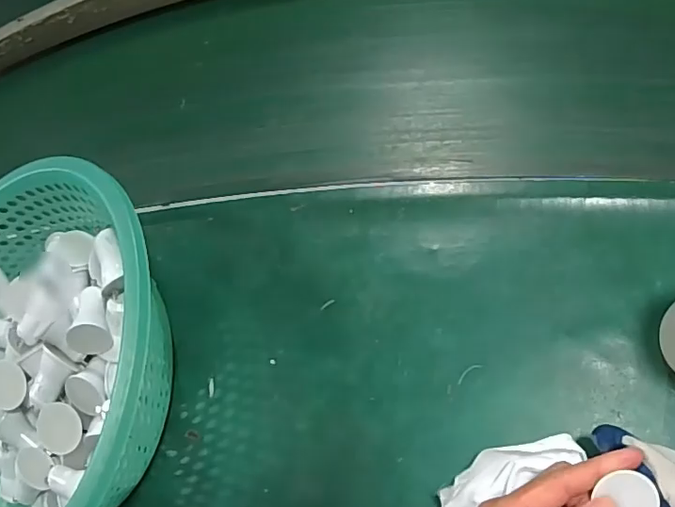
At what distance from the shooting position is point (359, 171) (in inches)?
17.46

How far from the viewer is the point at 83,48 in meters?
0.651

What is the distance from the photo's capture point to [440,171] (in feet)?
1.382

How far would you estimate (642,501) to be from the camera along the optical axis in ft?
0.758

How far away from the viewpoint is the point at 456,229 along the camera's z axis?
394 mm

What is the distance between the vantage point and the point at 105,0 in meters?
0.592

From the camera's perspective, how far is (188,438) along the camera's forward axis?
0.384 meters

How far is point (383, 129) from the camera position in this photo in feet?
1.498

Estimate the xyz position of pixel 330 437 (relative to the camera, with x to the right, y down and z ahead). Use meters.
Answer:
(-0.008, 0.114, 0.356)

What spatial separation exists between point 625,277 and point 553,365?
0.079 metres

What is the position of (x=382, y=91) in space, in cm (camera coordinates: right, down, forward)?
(3.1, -13.5, 47.6)

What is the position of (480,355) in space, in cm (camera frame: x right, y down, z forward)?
(9.0, 6.5, 35.3)

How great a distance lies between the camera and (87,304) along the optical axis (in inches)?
15.10
